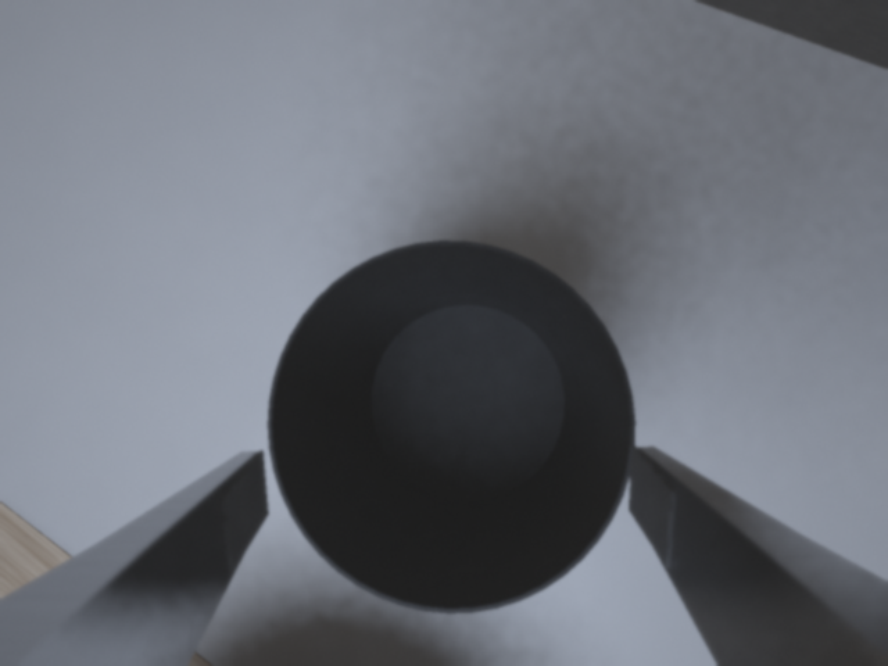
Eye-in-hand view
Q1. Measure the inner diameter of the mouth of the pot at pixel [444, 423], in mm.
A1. about 104 mm

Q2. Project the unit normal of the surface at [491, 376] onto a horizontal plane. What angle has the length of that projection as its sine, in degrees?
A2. about 0 deg

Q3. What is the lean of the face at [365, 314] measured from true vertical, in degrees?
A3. about 6 deg

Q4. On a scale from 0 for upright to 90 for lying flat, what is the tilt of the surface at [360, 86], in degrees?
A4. about 90 deg

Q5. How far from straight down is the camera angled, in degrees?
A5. about 7 deg

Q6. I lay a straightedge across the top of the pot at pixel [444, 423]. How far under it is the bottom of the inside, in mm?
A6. about 85 mm

